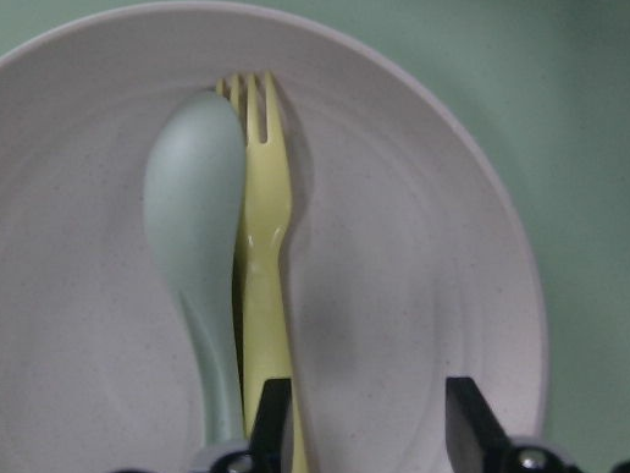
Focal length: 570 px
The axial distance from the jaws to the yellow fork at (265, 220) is 25 millimetres.
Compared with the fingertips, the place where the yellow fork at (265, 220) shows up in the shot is higher.
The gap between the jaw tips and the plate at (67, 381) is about 102 millimetres.
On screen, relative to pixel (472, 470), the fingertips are higher.
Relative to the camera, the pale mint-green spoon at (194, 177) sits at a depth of 173 millimetres.
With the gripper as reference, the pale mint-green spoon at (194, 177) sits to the left.
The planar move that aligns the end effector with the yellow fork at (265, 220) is 31 millimetres to the left and 51 millimetres up.
